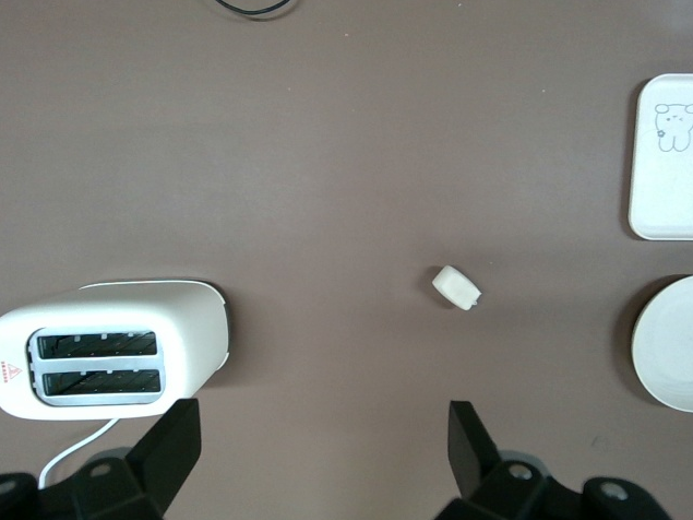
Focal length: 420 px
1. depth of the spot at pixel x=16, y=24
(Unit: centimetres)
56.7
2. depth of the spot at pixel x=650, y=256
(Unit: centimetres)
59.5
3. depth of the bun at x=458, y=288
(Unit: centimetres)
56.3
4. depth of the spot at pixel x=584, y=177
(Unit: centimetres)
58.4
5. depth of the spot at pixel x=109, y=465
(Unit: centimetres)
10.7
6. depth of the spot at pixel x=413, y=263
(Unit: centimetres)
59.8
